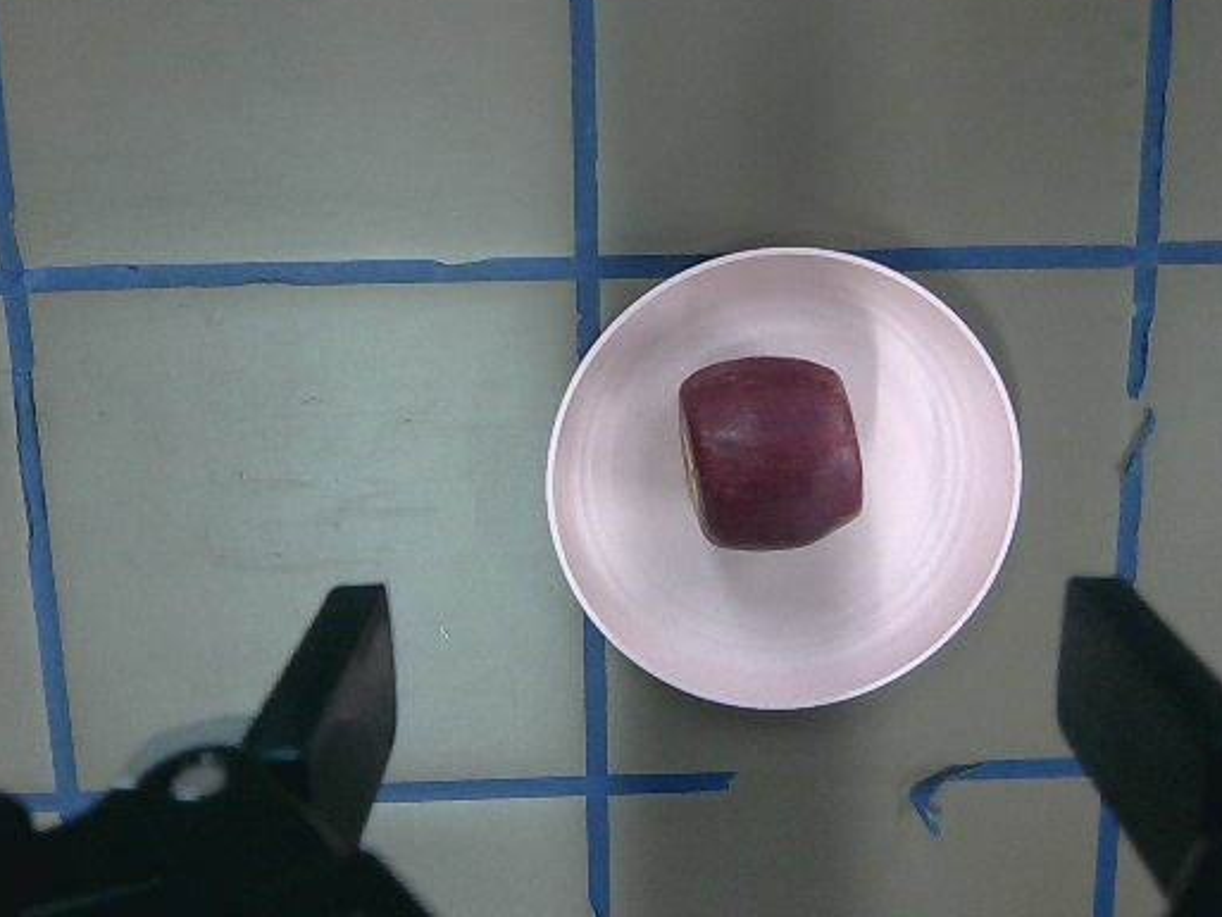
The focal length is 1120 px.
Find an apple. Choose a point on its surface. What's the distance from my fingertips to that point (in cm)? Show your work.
Where the fingertips would meet: at (723, 611), depth ≈ 15.9 cm
Apple: at (770, 429), depth ≈ 40.6 cm
Forward = object depth - fingertip depth = 40.6 - 15.9 = 24.7 cm
Right of the fingertips ≈ 3.5 cm
Down from the fingertips ≈ -0.6 cm
Distance = √(forward² + right² + down²) = √(24.7² + 3.5² + (-0.6)²) = 25.0 cm
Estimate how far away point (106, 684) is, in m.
0.496
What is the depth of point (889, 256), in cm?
47.5
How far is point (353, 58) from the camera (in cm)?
45.3
